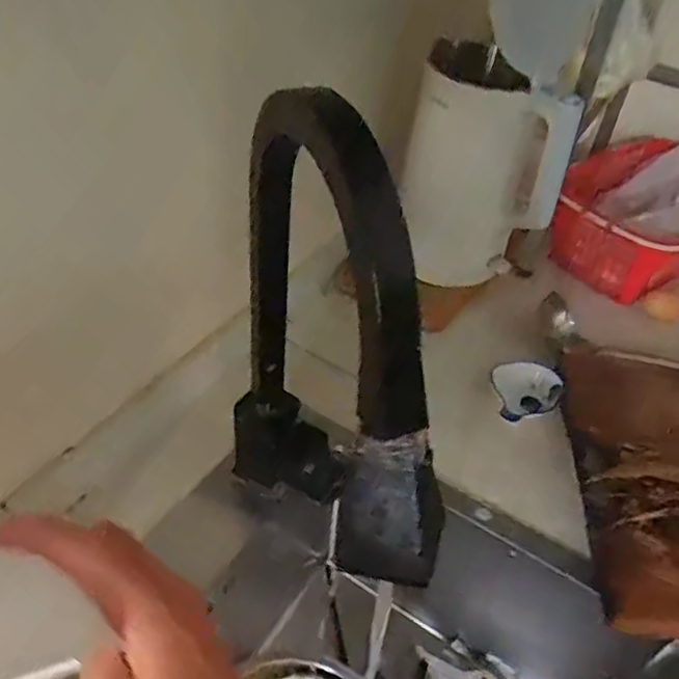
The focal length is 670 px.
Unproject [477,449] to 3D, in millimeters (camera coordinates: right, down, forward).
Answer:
(145, 115, 702)

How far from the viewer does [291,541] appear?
828 millimetres

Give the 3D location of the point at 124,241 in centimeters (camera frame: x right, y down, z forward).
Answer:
(-22.7, -10.3, 70.4)

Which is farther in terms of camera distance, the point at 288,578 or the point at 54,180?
the point at 288,578

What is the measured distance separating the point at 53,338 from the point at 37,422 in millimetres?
105

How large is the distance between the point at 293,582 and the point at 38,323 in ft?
1.431

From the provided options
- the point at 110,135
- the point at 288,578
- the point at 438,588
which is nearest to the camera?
the point at 110,135

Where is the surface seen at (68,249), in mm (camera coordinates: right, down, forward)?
(-292, -97, 720)

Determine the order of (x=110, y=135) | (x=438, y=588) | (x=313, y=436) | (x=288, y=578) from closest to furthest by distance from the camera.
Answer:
1. (x=313, y=436)
2. (x=110, y=135)
3. (x=438, y=588)
4. (x=288, y=578)

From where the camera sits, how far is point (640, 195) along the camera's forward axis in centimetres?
106.9

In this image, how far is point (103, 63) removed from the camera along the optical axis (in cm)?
61.9

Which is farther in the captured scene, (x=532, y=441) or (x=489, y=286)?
(x=489, y=286)

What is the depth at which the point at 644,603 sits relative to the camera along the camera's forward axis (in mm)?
559

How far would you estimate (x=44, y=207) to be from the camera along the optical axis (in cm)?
69.9

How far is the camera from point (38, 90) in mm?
641

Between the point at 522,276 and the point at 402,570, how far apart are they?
649 mm

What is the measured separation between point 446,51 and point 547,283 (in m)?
0.339

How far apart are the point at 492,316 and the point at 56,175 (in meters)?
0.531

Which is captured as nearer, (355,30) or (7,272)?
(7,272)

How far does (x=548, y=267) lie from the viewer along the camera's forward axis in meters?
0.906

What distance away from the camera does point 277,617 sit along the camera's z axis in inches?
33.04

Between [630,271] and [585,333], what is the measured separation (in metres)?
0.113

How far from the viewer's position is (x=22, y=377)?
30.41 inches
